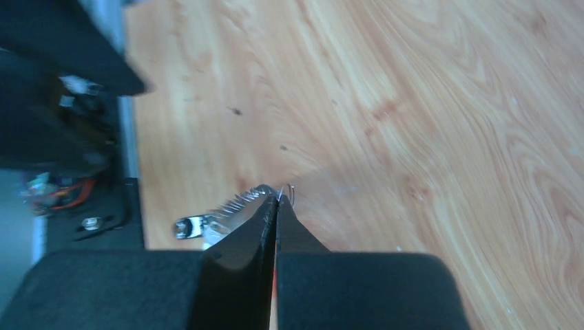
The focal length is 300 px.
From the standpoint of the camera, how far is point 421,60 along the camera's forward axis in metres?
0.32

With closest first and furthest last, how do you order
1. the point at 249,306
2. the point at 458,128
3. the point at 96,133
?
the point at 249,306 < the point at 458,128 < the point at 96,133

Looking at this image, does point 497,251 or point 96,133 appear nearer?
point 497,251

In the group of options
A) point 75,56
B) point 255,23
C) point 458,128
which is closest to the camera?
point 75,56

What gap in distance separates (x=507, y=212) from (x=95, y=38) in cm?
30.6

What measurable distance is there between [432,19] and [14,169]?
0.39 meters

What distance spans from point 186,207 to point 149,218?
0.04 metres

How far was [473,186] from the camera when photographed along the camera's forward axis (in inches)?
10.36

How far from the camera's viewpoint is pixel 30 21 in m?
0.09

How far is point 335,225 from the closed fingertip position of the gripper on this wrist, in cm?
14.1

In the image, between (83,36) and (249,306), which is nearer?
(249,306)

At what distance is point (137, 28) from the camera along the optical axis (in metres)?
0.43

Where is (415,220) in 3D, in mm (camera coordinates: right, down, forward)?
(112, 51, 263)

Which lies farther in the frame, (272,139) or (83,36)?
(272,139)

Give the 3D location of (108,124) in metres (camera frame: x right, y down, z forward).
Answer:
(-0.222, -0.047, 0.361)

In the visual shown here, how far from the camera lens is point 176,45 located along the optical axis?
40.1cm

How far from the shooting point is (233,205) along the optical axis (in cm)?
29.8

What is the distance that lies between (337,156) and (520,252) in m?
0.17

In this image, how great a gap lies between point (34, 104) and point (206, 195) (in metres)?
0.19

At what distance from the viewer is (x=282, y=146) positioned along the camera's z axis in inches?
12.44

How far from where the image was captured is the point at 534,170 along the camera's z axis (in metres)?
0.26

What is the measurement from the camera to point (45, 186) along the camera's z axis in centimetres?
34.4

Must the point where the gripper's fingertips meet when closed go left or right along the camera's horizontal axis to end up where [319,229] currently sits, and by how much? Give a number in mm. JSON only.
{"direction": "right", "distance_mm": 34}

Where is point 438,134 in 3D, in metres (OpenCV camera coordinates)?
(0.145, -0.028, 0.286)

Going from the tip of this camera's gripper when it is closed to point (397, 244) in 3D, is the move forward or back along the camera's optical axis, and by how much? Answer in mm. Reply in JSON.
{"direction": "forward", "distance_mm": 110}

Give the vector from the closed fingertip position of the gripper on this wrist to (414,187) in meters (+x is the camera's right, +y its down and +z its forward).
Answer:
(0.122, 0.003, 0.124)

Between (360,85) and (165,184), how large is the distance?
0.24 m
